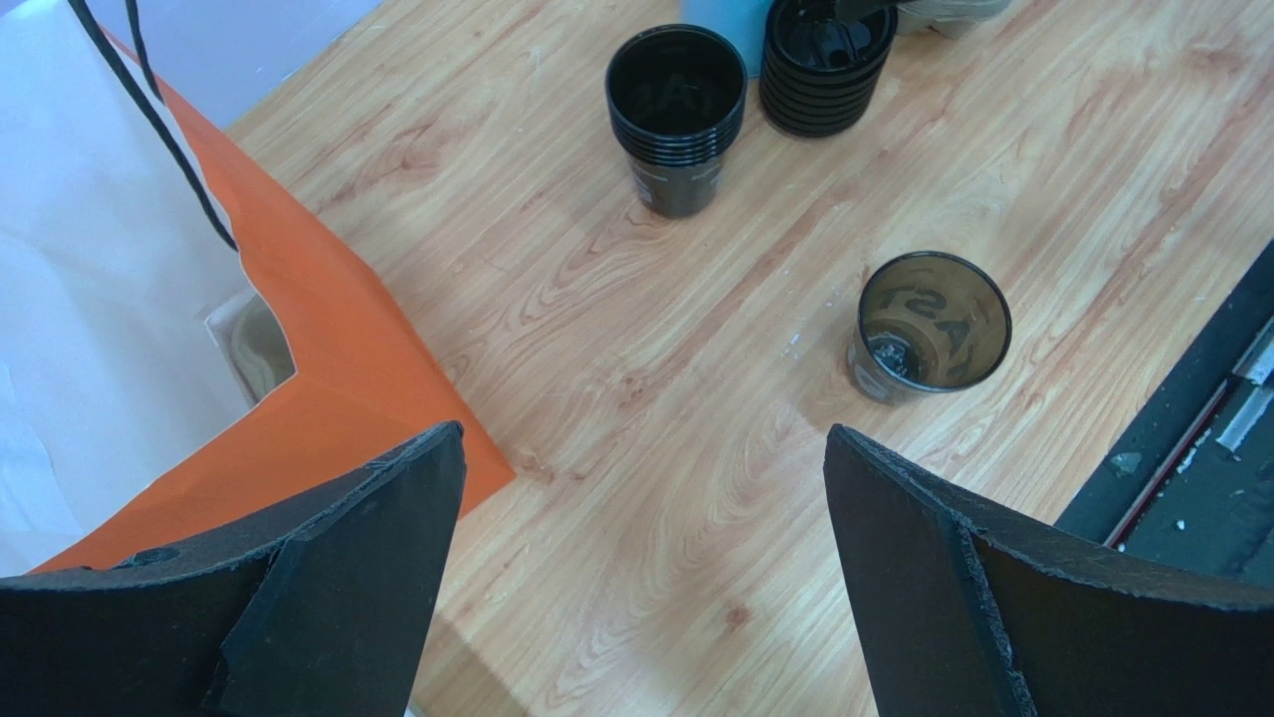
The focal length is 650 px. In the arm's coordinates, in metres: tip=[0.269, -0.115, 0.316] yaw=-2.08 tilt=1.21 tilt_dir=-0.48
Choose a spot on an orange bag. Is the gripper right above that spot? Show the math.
Orange bag: at (344, 433)
Spot straight below the gripper: (682, 542)
Error right in the image: about -0.119 m
Error up in the image: about 0.023 m
Image right, in the arm's axes = (cos(yaw), sin(yaw)) = (cos(-2.08), sin(-2.08)) = (-0.487, -0.873)
Image up, in the arm's axes = (-sin(yaw), cos(yaw)) = (0.873, -0.487)
Move = error right * image right + error up * image up = -0.119 * (-0.487, -0.873) + 0.023 * (0.873, -0.487) = (0.078, 0.093) m
Goal = tip + move = (0.269, -0.115) + (0.078, 0.093) = (0.347, -0.022) m
Length of the move = sqrt(0.078^2 + 0.093^2) = 0.121 m
Lined up (within 0.02 m)? 0.121 >= 0.02, so no
